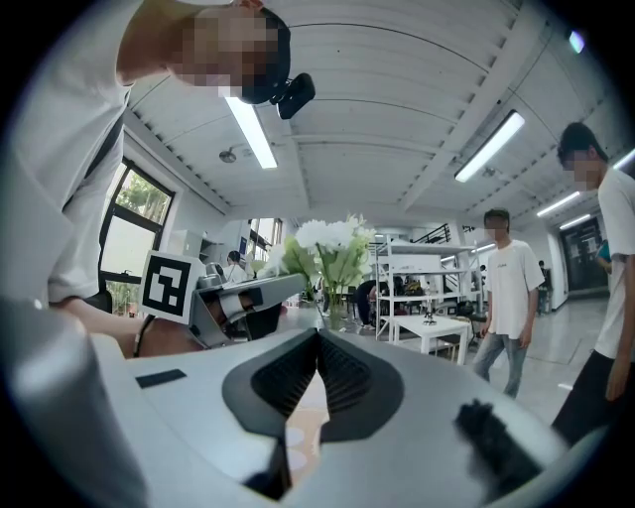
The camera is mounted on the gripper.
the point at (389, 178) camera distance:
2.17 m
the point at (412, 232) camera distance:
6.82 m
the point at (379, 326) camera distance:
2.47 m
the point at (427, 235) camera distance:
6.59 m
